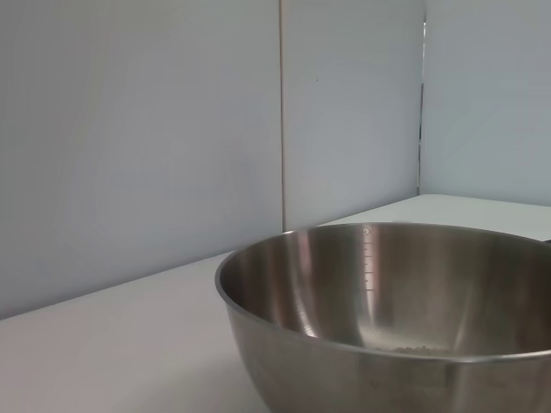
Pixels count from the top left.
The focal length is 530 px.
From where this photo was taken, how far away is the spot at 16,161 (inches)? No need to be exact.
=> It's roughly 18 inches from the lens.
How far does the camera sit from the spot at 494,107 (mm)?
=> Close to 883 millimeters.
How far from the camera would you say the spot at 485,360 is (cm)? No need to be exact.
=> I'd estimate 20 centimeters.
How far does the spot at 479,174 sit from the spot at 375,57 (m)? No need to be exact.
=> That's roughly 0.28 meters.
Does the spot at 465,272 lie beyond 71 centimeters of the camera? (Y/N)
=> N
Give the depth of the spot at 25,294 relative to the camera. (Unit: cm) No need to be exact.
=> It's about 49 centimeters away.
